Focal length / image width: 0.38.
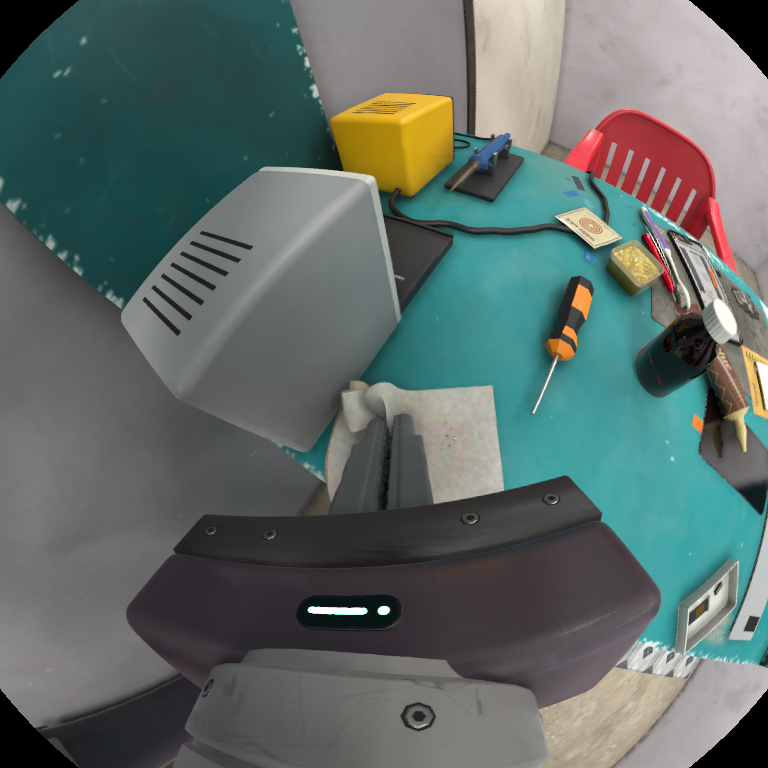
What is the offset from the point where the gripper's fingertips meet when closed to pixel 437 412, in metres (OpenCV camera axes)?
(0.029, -0.012, 0.008)

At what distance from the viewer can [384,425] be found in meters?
0.166

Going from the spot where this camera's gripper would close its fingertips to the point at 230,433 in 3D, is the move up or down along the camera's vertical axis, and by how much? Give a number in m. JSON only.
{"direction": "down", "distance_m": 0.051}

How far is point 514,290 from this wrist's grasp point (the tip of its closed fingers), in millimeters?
152

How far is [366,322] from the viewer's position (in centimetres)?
16.8

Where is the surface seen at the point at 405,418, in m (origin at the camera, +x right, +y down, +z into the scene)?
(0.012, 0.020, 0.169)

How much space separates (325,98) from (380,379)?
368 mm

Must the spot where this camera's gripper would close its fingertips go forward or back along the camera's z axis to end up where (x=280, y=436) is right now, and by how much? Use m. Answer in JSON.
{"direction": "back", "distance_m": 0.037}

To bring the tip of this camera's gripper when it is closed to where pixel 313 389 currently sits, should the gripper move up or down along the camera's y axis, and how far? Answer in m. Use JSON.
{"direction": "up", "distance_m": 0.028}

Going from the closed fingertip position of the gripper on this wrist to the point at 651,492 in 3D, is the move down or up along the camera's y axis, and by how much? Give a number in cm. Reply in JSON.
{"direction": "down", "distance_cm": 4.9}

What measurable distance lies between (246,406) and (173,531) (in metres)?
0.492

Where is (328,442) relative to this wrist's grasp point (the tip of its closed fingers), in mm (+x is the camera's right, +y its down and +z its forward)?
(-43, 9, 12)

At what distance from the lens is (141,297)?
10.3cm

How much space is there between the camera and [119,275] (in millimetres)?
161

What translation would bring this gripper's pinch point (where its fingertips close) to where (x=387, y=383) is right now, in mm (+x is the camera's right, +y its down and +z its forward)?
(-3, -31, 2)

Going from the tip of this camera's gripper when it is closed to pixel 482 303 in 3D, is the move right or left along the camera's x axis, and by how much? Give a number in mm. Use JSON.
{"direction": "right", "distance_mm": 72}

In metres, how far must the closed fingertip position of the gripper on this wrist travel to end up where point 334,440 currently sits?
0.040

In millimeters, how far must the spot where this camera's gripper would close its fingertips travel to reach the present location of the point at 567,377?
132

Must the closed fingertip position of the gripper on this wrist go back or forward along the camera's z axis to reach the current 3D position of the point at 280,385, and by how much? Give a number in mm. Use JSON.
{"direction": "back", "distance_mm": 57}

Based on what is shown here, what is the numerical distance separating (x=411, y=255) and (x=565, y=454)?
0.638 ft
